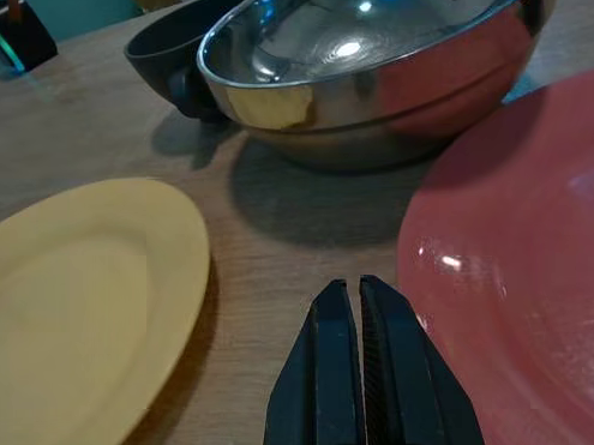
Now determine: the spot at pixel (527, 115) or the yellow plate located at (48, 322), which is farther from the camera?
the yellow plate located at (48, 322)

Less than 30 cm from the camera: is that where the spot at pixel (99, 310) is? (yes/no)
yes

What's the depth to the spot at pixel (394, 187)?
21.9 cm

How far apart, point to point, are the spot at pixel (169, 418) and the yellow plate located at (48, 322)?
9.5 cm

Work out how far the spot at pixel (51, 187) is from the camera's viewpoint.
35.5 cm

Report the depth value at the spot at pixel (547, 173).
18.6 cm

